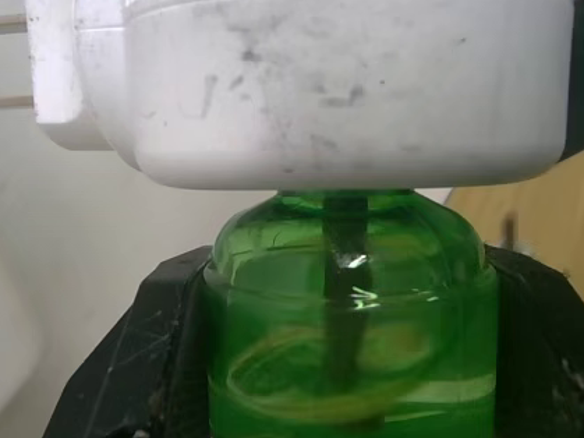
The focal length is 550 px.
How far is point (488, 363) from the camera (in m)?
0.072
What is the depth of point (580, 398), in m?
0.059
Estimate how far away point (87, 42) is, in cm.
7.1
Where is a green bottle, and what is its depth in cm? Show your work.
Position in the image: (353, 300)
Endpoints: (212, 345), (495, 345)
Apparent size = 495 - 212 = 283 px
Physical size ≈ 3.7 cm
Depth = focal length · physical size / apparent size = 550 · 3.7 / 283 = 7.2 cm
